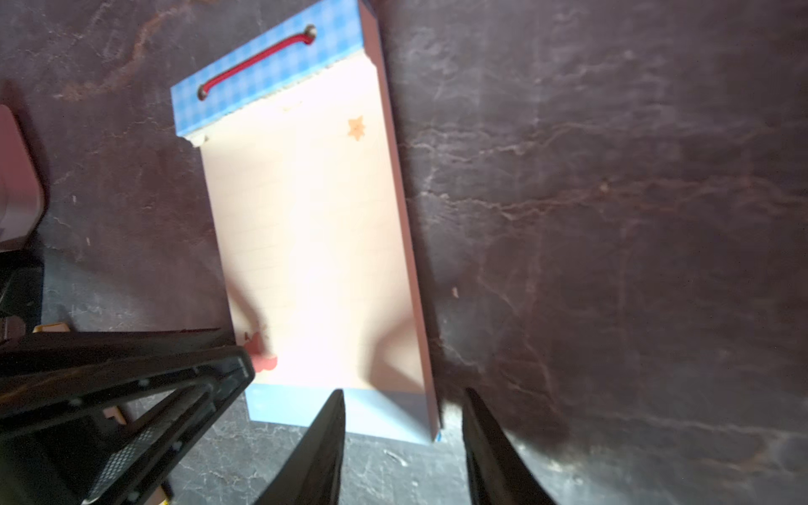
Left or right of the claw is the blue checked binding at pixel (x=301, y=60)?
left
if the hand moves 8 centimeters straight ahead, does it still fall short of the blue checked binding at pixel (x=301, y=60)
no
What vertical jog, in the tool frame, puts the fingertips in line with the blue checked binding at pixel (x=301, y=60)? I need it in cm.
up: 9.8 centimeters
